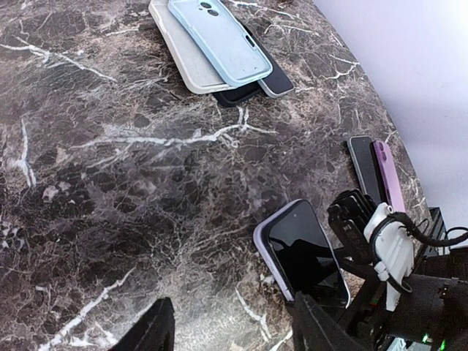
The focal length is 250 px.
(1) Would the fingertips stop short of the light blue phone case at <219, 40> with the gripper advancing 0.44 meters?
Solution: no
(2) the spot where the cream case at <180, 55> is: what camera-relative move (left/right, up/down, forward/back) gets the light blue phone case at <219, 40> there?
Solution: left 0.042 meters / down 0.030 meters / back 0.022 meters
